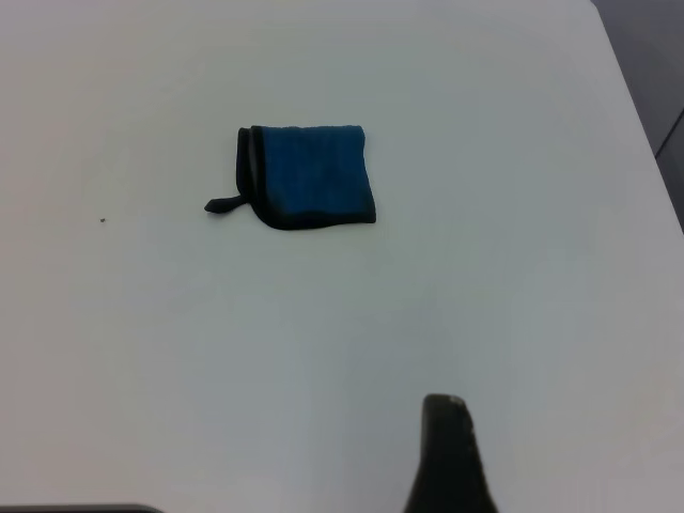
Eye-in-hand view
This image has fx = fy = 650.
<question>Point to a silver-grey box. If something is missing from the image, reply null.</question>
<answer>null</answer>
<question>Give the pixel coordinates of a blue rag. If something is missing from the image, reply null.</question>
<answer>(310, 177)</answer>
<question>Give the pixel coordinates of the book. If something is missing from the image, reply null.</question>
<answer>null</answer>
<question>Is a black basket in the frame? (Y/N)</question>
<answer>N</answer>
